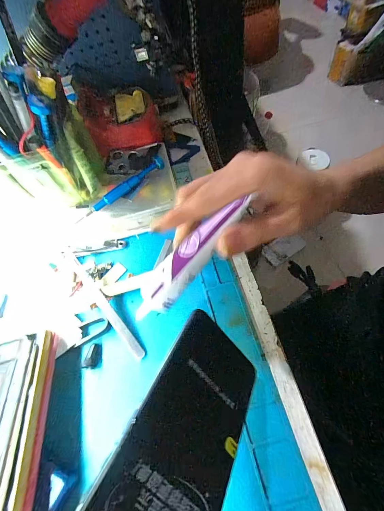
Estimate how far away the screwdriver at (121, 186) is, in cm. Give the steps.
Edge pixels: (79, 221), (162, 160)
Physical size across the line of sight ≈ 11.6 cm
Apparent size = √((162 - 79)² + (221 - 160)²) = 103 px
Focal length ≈ 260 px
Distance = focal length · physical size / apparent size = 260 · 11.6 / 103 = 29.3 cm
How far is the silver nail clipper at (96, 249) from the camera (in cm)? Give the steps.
Edge pixels: (72, 252), (127, 243)
Physical size across the line of sight ≈ 6.3 cm
Apparent size = √((127 - 72)² + (252 - 243)²) = 56 px
Distance = focal length · physical size / apparent size = 260 · 6.3 / 56 = 29.2 cm
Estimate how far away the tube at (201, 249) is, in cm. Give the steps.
Edge pixels: (245, 196), (140, 320)
Physical size across the line of sight ≈ 12.0 cm
Apparent size = √((245 - 140)² + (320 - 196)²) = 162 px
Distance = focal length · physical size / apparent size = 260 · 12.0 / 162 = 19.3 cm
